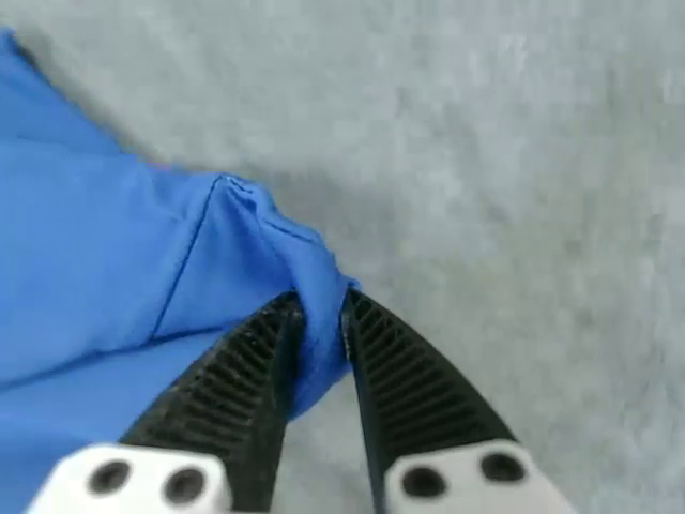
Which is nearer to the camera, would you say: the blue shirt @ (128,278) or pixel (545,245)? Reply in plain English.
Looks like the blue shirt @ (128,278).
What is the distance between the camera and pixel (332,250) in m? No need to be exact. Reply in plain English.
It's about 0.15 m away.
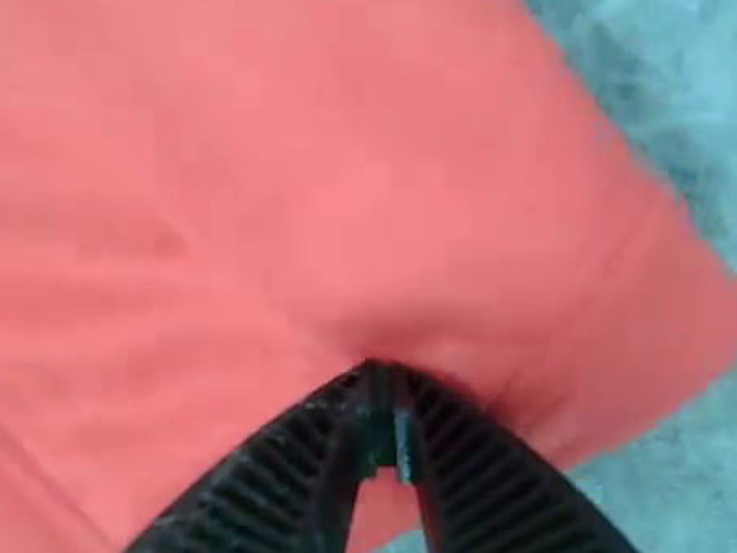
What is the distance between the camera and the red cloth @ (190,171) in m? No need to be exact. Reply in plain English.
It's about 0.13 m away.
